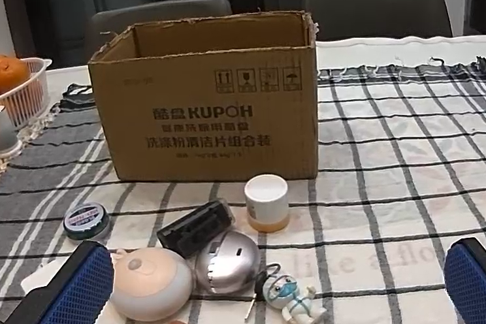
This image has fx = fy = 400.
> If the camera can't move and both are equally far away, which of the white cup at <265, 191> or the cardboard box at <218, 97> would need a more wide-angle setting to fill the picture?
The cardboard box
> A tally swapped the sizes of the two items. Which item, the cardboard box at <218, 97> or the white cup at <265, 191>, did it record as the small one?
The cardboard box
